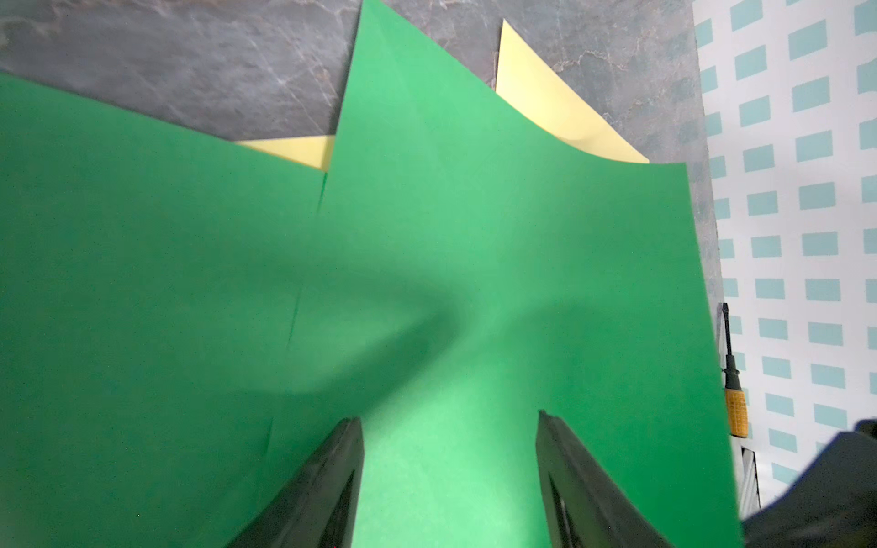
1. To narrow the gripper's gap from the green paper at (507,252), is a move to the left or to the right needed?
right
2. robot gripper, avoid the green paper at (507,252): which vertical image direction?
down
